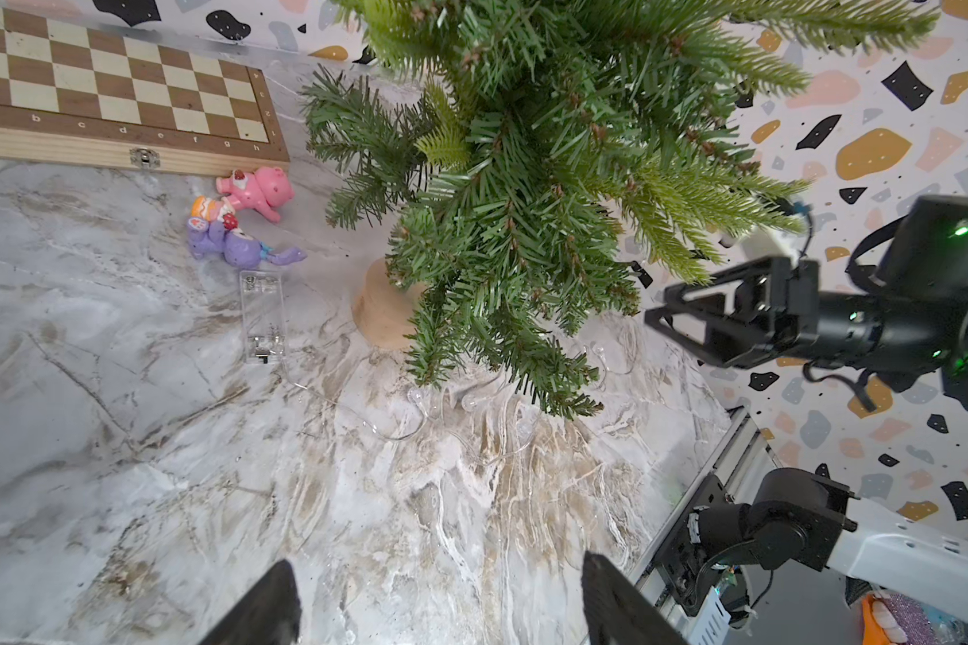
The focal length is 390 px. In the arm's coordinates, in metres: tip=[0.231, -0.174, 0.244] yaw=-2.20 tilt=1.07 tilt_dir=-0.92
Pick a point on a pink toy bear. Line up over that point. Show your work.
Pink toy bear: pixel (260, 190)
Spot straight below the gripper: (290, 594)
Gap right in the image ≈ -0.091 m
Gap up in the image ≈ 0.312 m
Image right, in the arm's axes = (cos(yaw), sin(yaw)) = (cos(-2.20), sin(-2.20)) = (-0.589, -0.808)
Image up, in the arm's axes = (-sin(yaw), cos(yaw)) = (0.808, -0.589)
Move = gap right × image right + gap up × image up = -0.091 × (-0.589, -0.808) + 0.312 × (0.808, -0.589) = (0.306, -0.110) m
Goal = tip + move = (0.231, -0.174) + (0.306, -0.110) = (0.537, -0.284) m
Length of the move = √(0.306² + (-0.110)²) = 0.325 m
Lined up before moving (within 0.02 m)? 0.325 ≥ 0.02, so no
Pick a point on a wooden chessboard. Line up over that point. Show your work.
Wooden chessboard: pixel (31, 87)
Spot straight below the gripper: (290, 594)
Gap right in the image ≈ -0.256 m
Gap up in the image ≈ 0.314 m
Image right, in the arm's axes = (cos(yaw), sin(yaw)) = (cos(-2.20), sin(-2.20)) = (-0.589, -0.808)
Image up, in the arm's axes = (-sin(yaw), cos(yaw)) = (0.808, -0.589)
Move = gap right × image right + gap up × image up = -0.256 × (-0.589, -0.808) + 0.314 × (0.808, -0.589) = (0.404, 0.022) m
Goal = tip + move = (0.231, -0.174) + (0.404, 0.022) = (0.635, -0.152) m
Length of the move = √(0.404² + 0.022²) = 0.405 m
Lined up before moving (within 0.02 m)? 0.405 ≥ 0.02, so no
